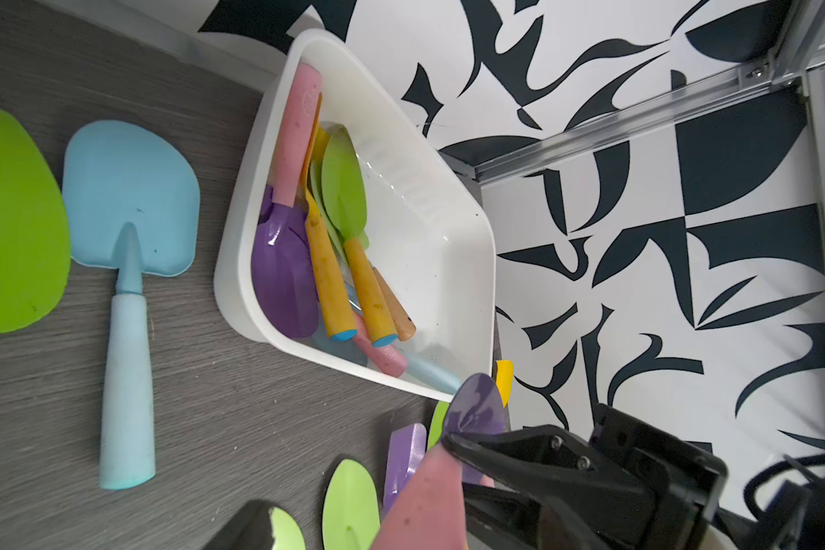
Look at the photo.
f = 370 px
Is the white storage box at <431, 251> positioned nearer to the camera than the pink handle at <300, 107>, or farther away from it? Choose closer or farther.
A. closer
B. farther
B. farther
To back the gripper away from the white storage box at <431, 251> along the image's horizontal axis, should it move left or right?
A. left
B. right
A. left
in the photo, does the white storage box at <431, 251> have to go down or up to get to the pink handle?
A. up
B. down
A. up
